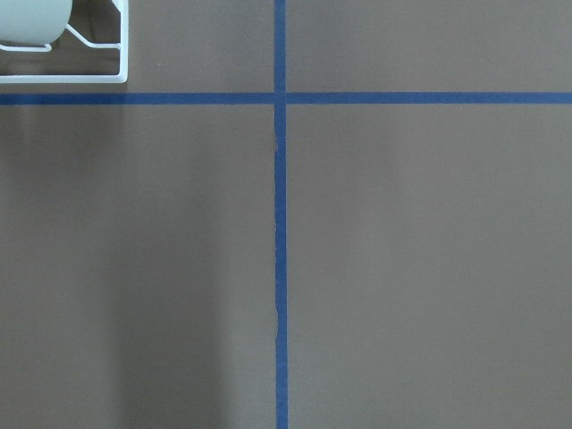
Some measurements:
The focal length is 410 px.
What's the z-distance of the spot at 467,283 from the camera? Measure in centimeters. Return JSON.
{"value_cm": 36}

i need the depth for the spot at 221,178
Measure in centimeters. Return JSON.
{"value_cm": 35}

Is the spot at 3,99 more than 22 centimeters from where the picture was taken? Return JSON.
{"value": true}

